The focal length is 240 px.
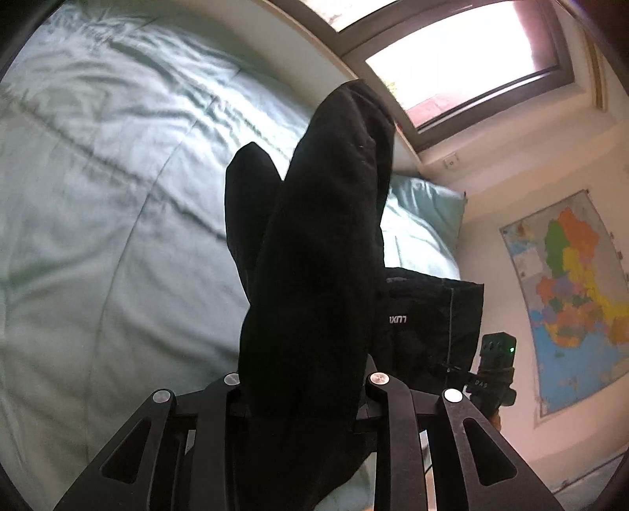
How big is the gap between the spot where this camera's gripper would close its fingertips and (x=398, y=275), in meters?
0.113

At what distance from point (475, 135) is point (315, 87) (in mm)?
748

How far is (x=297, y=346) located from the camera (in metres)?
0.075

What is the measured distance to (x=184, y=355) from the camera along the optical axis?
242 mm

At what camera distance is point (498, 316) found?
2.630 ft

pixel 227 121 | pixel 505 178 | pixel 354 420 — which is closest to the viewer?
pixel 354 420

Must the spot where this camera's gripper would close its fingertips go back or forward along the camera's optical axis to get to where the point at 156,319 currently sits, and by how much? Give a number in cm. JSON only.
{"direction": "forward", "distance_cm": 10.4}

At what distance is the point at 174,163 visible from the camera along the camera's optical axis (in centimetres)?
31.6

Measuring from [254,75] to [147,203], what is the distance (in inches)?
21.44

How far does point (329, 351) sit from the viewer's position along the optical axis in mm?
75

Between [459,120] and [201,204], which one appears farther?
[459,120]

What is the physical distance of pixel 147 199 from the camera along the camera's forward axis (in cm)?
26.7

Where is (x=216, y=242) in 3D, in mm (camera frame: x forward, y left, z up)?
(344, 140, 37)

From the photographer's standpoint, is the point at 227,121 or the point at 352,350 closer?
the point at 352,350

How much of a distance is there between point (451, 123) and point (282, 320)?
3.972ft

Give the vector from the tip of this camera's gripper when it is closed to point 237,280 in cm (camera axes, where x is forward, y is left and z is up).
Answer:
(22.3, 10.9, 1.6)

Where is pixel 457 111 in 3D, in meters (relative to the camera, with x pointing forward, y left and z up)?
(0.781, -0.669, 0.709)

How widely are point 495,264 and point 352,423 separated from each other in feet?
3.778

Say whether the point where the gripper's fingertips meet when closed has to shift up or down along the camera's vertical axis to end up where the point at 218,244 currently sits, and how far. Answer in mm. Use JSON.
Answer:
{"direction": "up", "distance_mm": 69}

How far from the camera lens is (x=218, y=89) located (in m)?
0.429

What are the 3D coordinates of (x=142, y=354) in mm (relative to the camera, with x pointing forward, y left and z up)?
(205, 182, -94)

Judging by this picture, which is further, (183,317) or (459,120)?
(459,120)

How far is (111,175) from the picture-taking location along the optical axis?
22.5 centimetres

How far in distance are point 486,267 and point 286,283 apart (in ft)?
3.764

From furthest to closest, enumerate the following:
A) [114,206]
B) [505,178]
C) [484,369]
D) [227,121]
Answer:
1. [505,178]
2. [227,121]
3. [484,369]
4. [114,206]

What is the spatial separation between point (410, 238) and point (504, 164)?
2.061ft

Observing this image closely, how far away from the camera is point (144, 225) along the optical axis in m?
0.258
